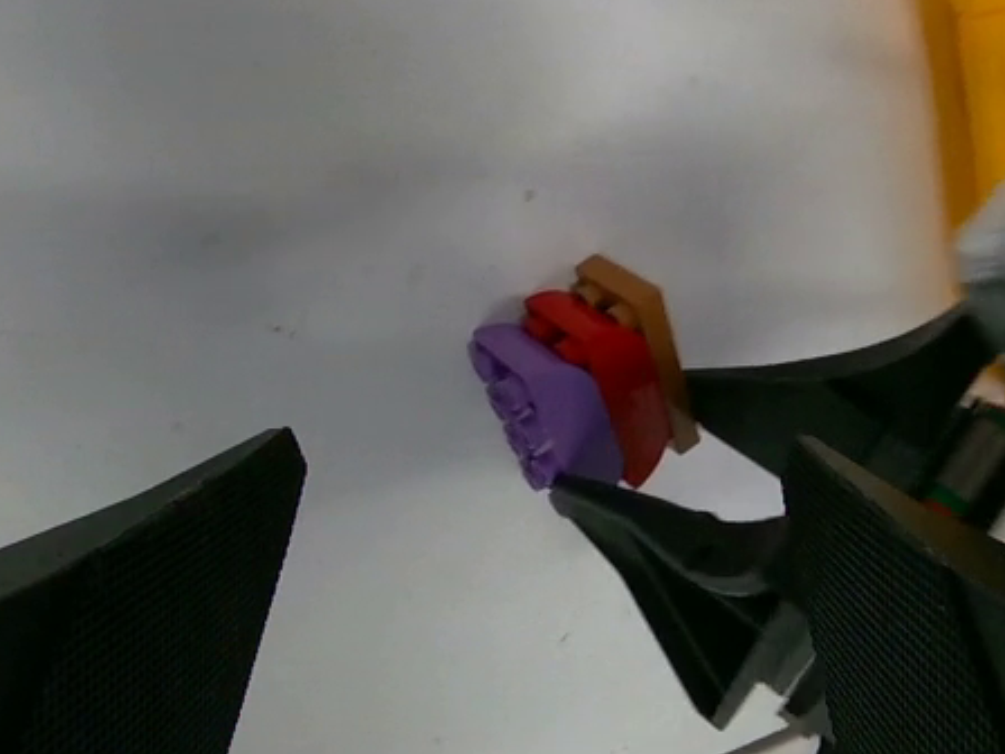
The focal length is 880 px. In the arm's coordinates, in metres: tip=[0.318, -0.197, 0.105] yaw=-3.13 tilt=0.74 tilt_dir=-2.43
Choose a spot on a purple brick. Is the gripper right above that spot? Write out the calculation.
Purple brick: at (546, 402)
Spot straight below the gripper: (324, 274)
Offset right in the picture ≈ 0.049 m
Offset up in the picture ≈ -0.040 m
Picture right, in the arm's axes = (cos(yaw), sin(yaw)) = (cos(-3.13), sin(-3.13)) = (-1.000, -0.012)
Picture up, in the arm's axes = (-sin(yaw), cos(yaw)) = (0.012, -1.000)
Move = offset right × picture right + offset up × picture up = 0.049 × (-1.000, -0.012) + (-0.040) × (0.012, -1.000) = (-0.049, 0.039) m
Goal = tip + move = (0.318, -0.197) + (-0.049, 0.039) = (0.269, -0.158) m
Distance to move = √((-0.049)² + 0.039²) = 0.063 m
Lined up (within 0.02 m)? 0.063 ≥ 0.02, so no
